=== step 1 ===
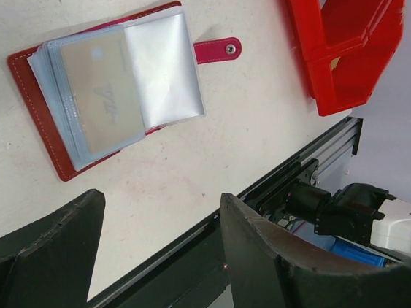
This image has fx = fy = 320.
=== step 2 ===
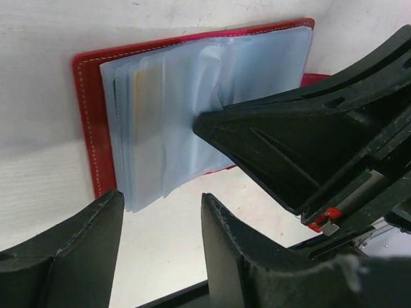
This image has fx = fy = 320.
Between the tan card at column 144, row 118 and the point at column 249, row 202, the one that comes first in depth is the tan card at column 144, row 118.
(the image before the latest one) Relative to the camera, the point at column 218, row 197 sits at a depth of 42.7 cm.
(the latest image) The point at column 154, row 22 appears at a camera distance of 15.5 cm.
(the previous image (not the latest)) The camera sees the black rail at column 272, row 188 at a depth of 54.2 cm.
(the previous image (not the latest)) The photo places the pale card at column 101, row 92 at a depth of 23.8 cm.
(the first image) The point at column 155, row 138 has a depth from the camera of 31.3 cm.
